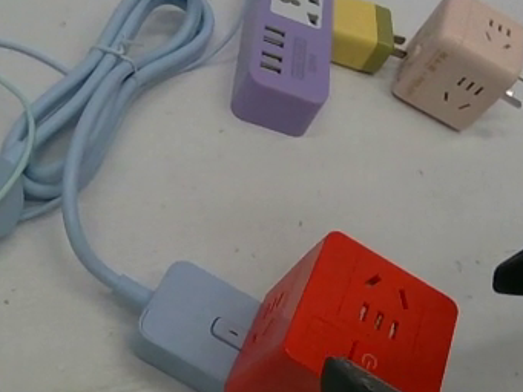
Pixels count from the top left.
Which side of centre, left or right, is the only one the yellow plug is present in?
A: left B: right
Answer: B
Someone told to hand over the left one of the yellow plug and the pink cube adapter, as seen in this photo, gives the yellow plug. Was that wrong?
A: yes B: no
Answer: B
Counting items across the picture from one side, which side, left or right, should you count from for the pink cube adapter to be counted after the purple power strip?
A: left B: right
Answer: A
